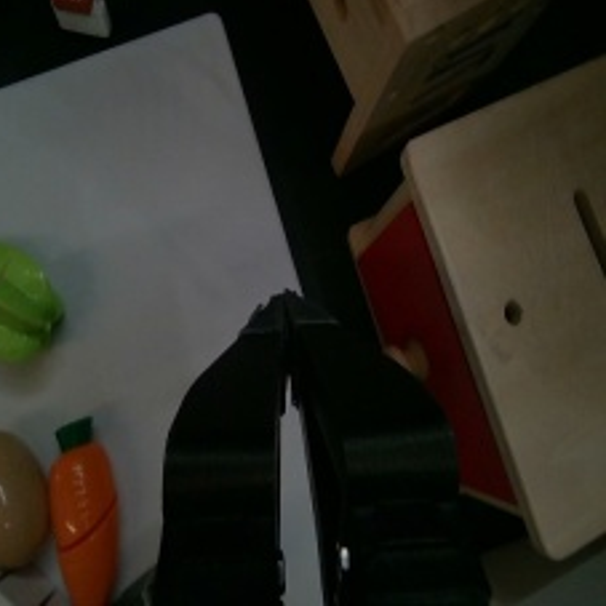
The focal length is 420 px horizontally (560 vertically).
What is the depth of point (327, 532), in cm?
10.1
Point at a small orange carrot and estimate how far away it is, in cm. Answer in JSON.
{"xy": [84, 513], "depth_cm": 22.3}
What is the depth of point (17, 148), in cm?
28.8
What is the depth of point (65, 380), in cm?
26.2
